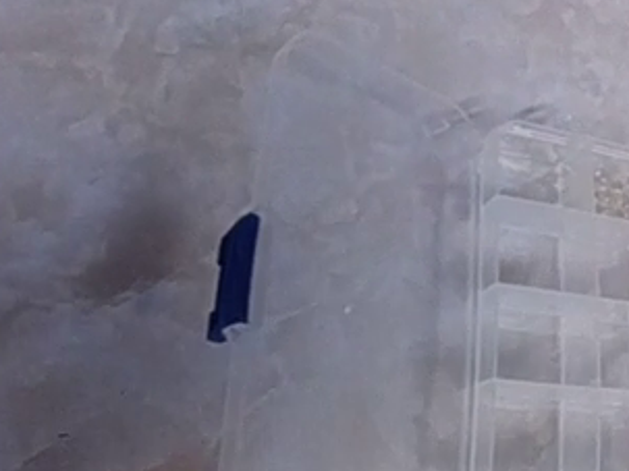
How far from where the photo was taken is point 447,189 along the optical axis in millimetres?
213

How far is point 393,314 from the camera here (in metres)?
0.196

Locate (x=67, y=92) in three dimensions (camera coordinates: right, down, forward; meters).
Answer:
(-0.068, -0.039, 0.192)

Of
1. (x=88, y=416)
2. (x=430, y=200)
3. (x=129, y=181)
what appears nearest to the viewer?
(x=88, y=416)

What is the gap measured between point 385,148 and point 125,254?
3.17 inches

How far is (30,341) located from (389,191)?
10.6cm

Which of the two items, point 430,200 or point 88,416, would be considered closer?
point 88,416

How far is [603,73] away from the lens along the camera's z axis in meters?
0.248

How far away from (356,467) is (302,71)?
11.3 centimetres

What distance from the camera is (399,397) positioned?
189mm

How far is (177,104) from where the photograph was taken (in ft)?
0.655

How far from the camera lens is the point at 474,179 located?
0.712ft

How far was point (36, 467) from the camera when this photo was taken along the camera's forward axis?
159 mm

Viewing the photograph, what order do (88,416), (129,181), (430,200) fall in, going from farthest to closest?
(430,200), (129,181), (88,416)

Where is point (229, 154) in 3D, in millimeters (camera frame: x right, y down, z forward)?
(-23, -22, 199)

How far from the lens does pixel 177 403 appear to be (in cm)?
17.3

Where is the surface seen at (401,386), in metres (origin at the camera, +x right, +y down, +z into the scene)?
(0.023, 0.040, 0.190)

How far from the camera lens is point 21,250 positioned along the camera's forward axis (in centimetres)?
17.5

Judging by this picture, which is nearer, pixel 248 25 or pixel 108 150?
pixel 108 150

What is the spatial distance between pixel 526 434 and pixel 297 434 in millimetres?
65

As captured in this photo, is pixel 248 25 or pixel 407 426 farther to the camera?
pixel 248 25

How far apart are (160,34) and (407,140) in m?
0.079
